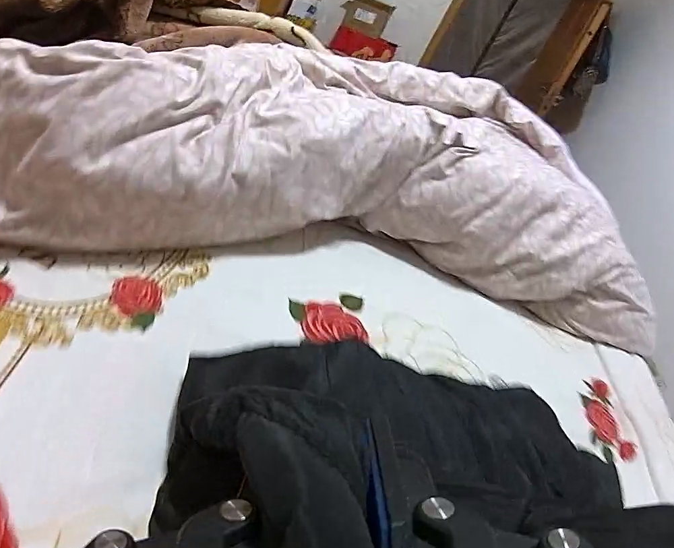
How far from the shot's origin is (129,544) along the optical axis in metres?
0.062

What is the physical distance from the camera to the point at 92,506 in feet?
0.770

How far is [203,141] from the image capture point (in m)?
0.441

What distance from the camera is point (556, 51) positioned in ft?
7.358

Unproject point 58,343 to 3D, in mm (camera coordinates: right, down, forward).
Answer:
(-269, 60, 332)

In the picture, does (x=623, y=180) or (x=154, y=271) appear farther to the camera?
(x=623, y=180)

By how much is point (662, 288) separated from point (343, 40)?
223.7 centimetres

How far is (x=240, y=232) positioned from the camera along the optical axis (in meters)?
0.532

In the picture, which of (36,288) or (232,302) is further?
(232,302)

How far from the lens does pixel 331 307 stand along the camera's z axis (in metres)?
0.537

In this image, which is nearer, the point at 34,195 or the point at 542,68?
the point at 34,195

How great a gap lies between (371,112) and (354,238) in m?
0.220

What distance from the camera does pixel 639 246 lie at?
4.970ft

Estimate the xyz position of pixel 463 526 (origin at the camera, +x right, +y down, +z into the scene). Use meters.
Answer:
(0.026, 0.051, 0.070)

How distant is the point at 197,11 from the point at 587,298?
92.3 cm

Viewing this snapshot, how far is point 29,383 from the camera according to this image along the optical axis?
0.935ft

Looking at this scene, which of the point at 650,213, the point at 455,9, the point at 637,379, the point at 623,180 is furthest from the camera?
the point at 455,9

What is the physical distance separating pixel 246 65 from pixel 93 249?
12.14 inches

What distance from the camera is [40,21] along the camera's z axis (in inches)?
16.18

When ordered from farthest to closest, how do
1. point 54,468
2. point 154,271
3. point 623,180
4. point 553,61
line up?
1. point 553,61
2. point 623,180
3. point 154,271
4. point 54,468

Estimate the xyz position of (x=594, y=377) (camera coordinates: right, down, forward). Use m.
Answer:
(0.492, 0.184, 0.663)

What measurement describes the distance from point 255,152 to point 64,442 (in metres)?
0.373

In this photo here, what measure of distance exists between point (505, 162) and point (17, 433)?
781 millimetres
